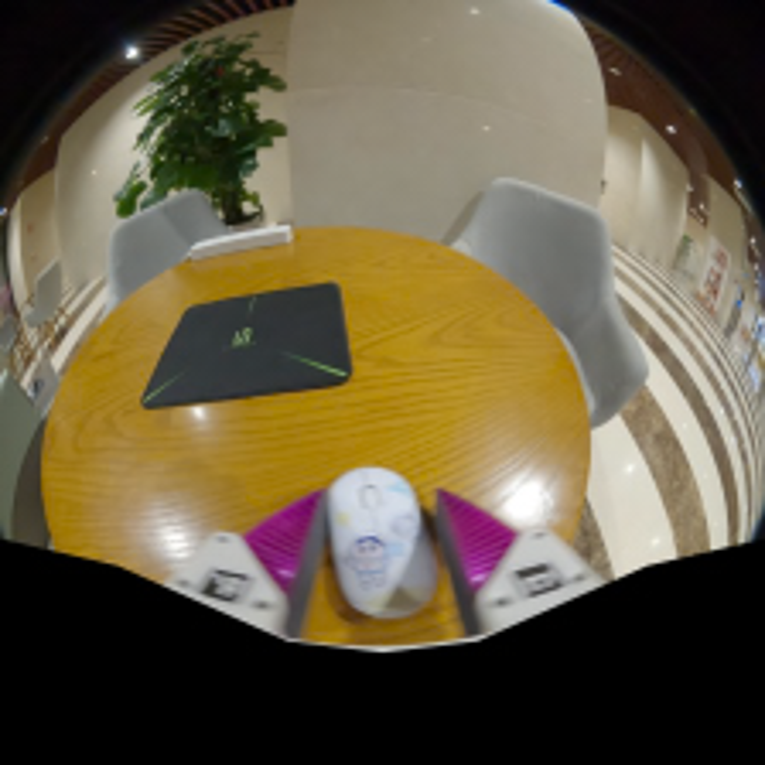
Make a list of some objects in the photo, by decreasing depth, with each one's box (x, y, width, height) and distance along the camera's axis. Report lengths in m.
- gray chair: [451, 178, 198, 249], 0.850 m
- white rectangular box: [188, 225, 106, 35], 0.537 m
- black mouse pad: [143, 283, 209, 127], 0.323 m

